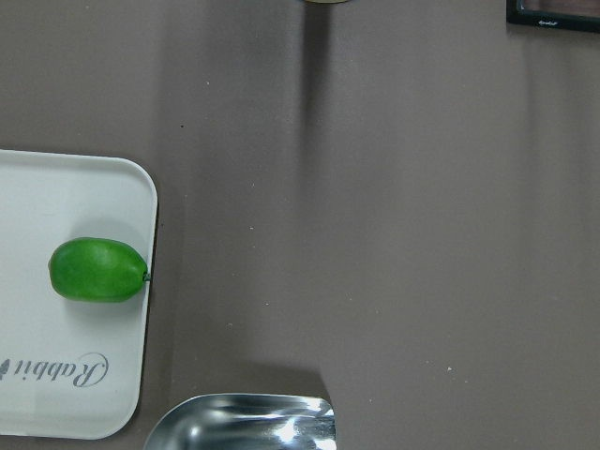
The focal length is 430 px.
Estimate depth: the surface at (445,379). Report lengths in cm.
36.3 cm
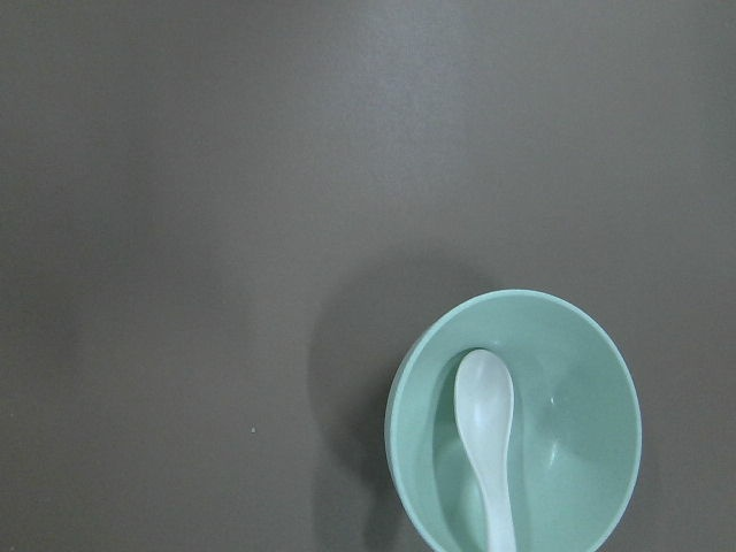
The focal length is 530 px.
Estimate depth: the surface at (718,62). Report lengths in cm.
39.9 cm
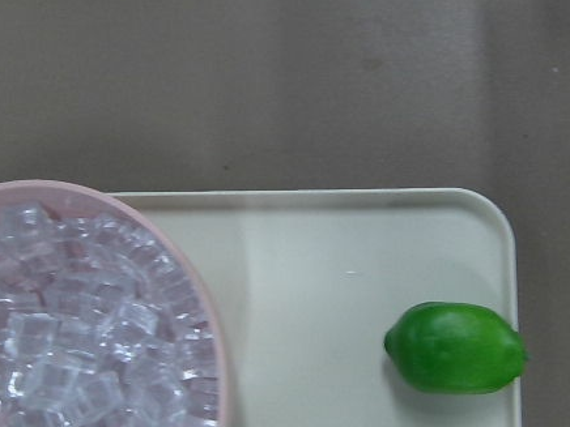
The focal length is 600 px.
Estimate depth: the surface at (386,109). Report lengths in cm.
37.5 cm
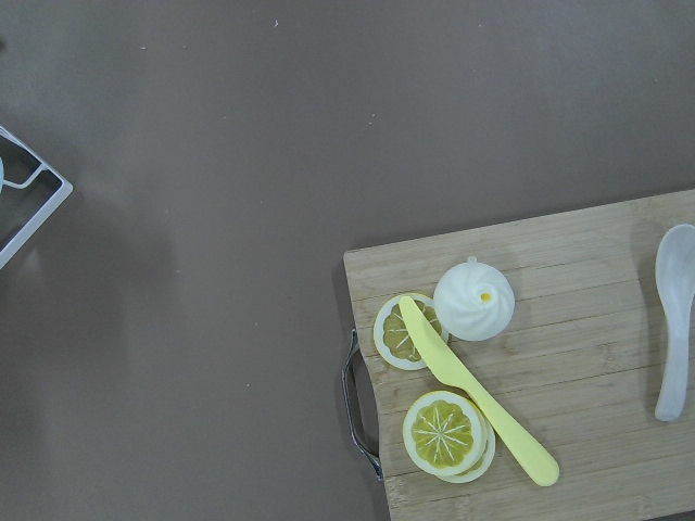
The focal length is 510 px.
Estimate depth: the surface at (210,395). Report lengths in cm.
39.7 cm
